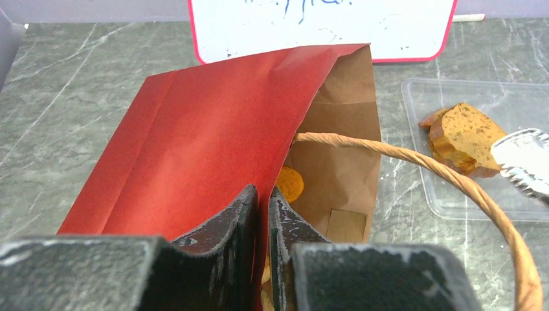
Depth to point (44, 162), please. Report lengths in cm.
That's 38.8 cm.
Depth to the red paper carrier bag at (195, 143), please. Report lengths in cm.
That's 20.7 cm.
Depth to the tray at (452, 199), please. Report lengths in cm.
That's 40.1 cm.
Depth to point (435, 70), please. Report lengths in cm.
That's 51.2 cm.
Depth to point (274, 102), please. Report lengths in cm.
That's 18.5 cm.
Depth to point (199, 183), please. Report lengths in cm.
That's 18.8 cm.
